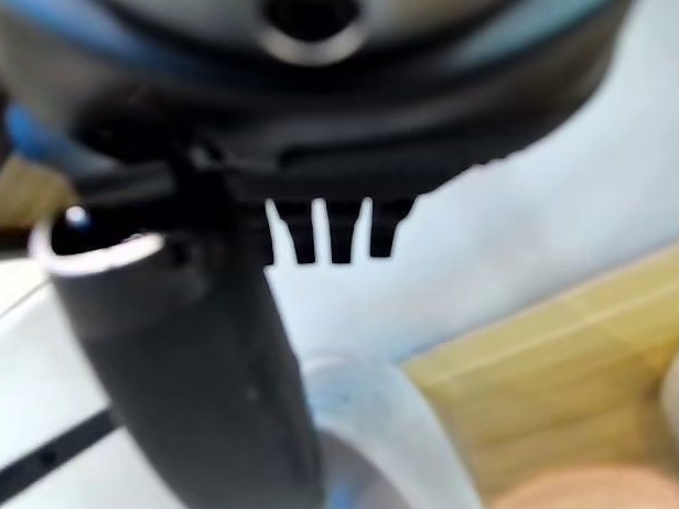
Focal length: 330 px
**Checking: how far is pixel (348, 469) from pixel (292, 412)?
a. 16.5 cm b. 7.9 cm c. 3.8 cm d. 1.8 cm**
b

**Identify whichever of pixel (412, 408) and pixel (542, 382) lies farther from the camera.
a. pixel (542, 382) b. pixel (412, 408)**
a

**What's the additional depth of pixel (610, 380) compared with pixel (139, 442)?
a. 4.5 cm b. 12.2 cm c. 2.7 cm d. 7.4 cm**
b

**Depth to pixel (348, 469), please.
a. 37.9 cm b. 7.3 cm c. 12.6 cm d. 21.9 cm**
c

**Pixel (292, 412) — depth?
a. 10.8 cm b. 6.7 cm**
b

